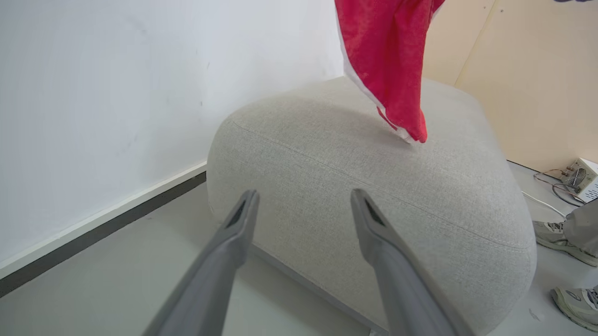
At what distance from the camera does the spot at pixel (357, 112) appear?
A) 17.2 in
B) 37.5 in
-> A
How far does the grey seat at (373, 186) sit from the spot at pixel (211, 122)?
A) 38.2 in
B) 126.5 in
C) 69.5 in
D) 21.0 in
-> D
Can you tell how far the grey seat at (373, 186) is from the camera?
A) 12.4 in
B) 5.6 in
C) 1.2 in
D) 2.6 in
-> A
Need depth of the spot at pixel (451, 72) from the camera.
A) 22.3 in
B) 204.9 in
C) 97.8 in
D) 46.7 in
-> D
